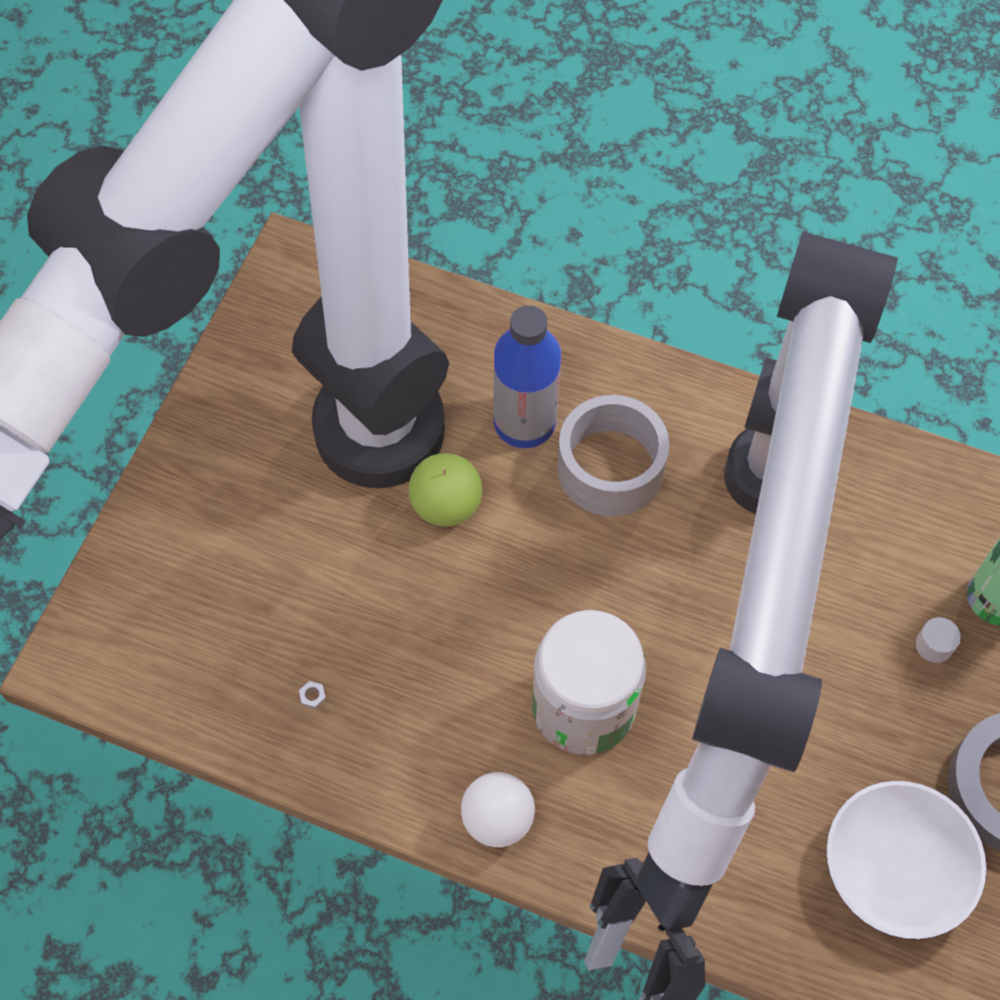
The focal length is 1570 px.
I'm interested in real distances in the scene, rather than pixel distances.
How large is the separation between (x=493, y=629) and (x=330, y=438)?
0.218 m

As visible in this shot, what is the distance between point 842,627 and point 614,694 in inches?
9.89

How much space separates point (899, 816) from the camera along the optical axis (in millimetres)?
1235

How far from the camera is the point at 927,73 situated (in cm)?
279.8

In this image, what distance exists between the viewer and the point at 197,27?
9.304 feet

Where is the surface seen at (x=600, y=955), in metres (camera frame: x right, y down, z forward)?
(0.071, 0.321, 1.106)

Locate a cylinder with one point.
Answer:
(938, 640)

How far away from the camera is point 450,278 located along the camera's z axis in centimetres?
147.0

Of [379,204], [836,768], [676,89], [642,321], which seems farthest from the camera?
[676,89]

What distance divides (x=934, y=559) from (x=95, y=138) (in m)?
1.872

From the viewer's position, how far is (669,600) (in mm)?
1325

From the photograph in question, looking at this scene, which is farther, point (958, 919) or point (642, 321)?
point (642, 321)

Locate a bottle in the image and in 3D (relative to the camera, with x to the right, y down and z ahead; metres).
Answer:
(526, 380), at (0.022, -0.098, 1.287)

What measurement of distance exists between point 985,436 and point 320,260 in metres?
1.600

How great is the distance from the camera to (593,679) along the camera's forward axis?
1.175 meters

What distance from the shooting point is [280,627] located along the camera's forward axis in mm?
1312

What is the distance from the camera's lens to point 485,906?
2.135 meters

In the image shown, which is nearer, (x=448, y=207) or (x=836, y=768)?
(x=836, y=768)

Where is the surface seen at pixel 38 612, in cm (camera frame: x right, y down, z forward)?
(-68.3, 16.6, 232.4)
